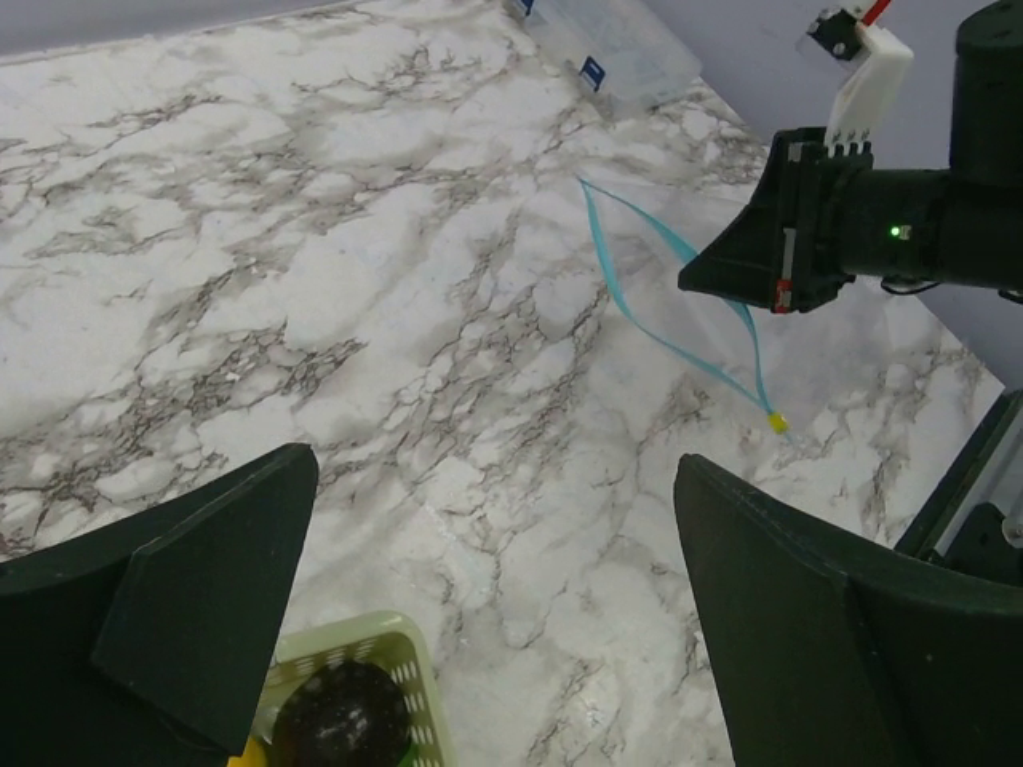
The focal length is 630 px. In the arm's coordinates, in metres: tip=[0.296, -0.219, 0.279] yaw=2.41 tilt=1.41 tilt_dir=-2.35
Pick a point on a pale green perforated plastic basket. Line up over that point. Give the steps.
Pale green perforated plastic basket: pixel (386, 639)
Spot straight below the gripper: (386, 611)
Offset right in the picture ≈ 0.003 m
Offset up in the picture ≈ -0.011 m
Picture right, in the arm's axes = (cos(yaw), sin(yaw)) = (cos(2.41), sin(2.41)) = (-0.744, 0.668)
Picture up, in the arm's axes = (-sin(yaw), cos(yaw)) = (-0.668, -0.744)
Move = offset right × picture right + offset up × picture up = 0.003 × (-0.744, 0.668) + (-0.011) × (-0.668, -0.744) = (0.005, 0.010) m
Target = tip + move = (0.296, -0.219) + (0.005, 0.010) = (0.301, -0.209) m
Length of the move = √(0.005² + 0.010²) = 0.011 m
Lined up before the move (within 0.02 m)? 0.011 < 0.02, so yes
